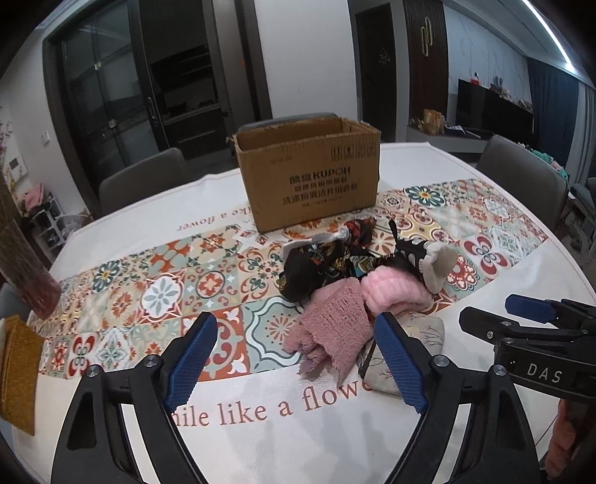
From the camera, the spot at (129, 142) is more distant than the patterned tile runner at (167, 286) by 82cm.
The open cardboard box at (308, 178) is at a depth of 34cm.
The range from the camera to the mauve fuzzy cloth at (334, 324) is 22cm.
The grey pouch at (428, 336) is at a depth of 20cm.
